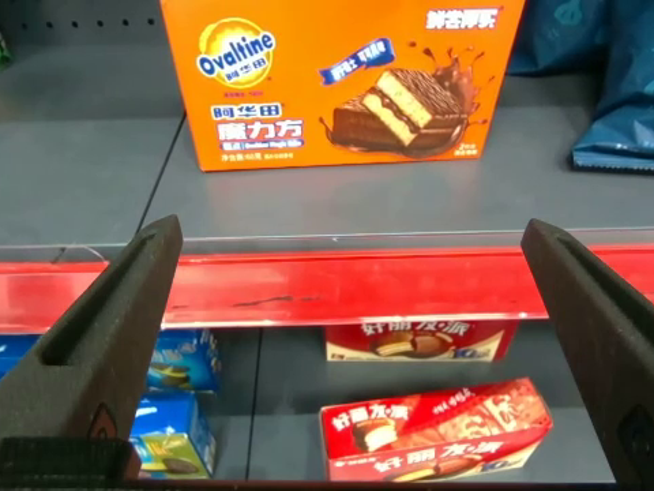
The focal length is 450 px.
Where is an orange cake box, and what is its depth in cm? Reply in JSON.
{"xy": [360, 82], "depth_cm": 24.3}
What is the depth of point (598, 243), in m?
0.24
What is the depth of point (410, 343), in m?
0.62
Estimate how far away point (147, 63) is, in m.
0.42
